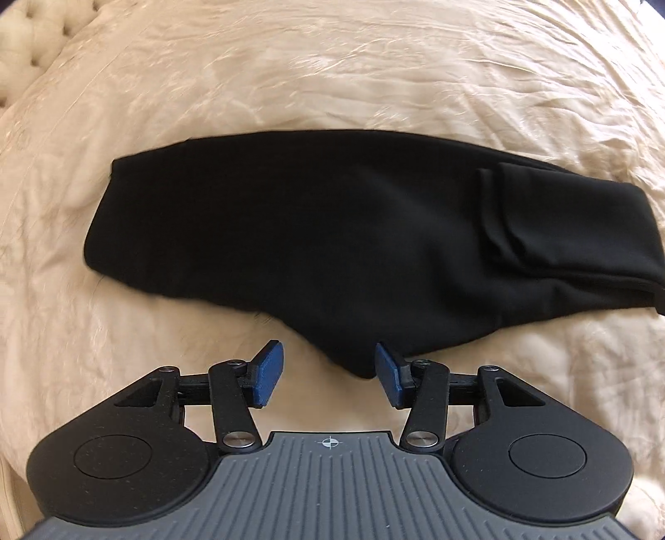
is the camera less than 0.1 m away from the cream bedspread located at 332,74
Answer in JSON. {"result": false}
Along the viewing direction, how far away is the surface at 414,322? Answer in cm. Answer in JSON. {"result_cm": 20.4}
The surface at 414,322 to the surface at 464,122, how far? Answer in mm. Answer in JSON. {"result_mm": 203}
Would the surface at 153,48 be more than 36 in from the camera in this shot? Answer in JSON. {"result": false}
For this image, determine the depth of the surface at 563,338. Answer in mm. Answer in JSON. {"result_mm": 189}
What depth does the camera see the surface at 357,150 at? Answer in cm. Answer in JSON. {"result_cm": 24.8}
